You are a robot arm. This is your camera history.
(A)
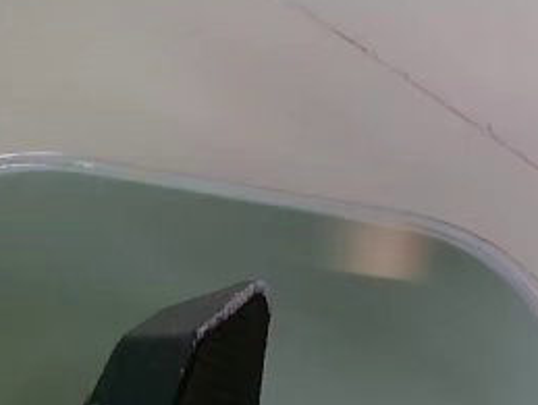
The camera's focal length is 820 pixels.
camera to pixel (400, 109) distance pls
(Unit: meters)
0.295 m
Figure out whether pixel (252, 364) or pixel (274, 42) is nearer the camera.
pixel (252, 364)
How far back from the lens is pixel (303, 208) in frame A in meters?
0.169 m
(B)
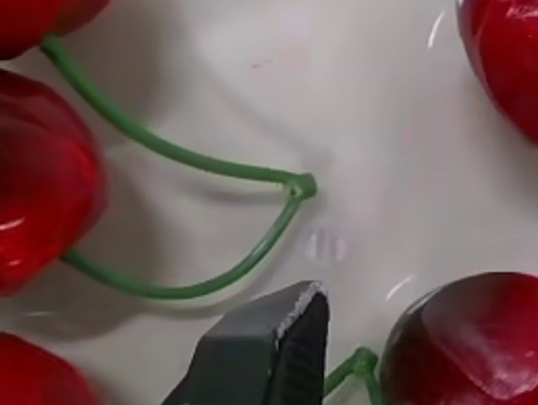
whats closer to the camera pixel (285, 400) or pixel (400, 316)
pixel (285, 400)
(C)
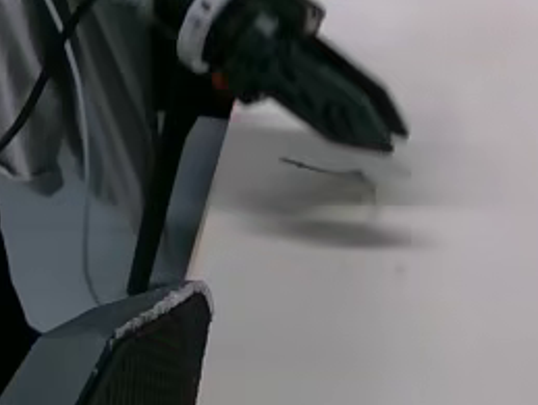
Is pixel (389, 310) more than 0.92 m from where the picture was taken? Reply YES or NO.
NO
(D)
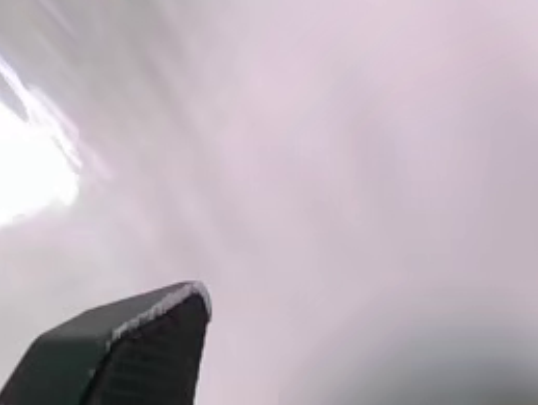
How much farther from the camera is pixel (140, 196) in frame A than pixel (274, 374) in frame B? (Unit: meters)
0.090 m
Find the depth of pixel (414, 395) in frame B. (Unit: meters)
0.103 m
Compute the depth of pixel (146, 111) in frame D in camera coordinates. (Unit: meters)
0.255 m
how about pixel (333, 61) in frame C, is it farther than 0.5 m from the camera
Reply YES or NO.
NO
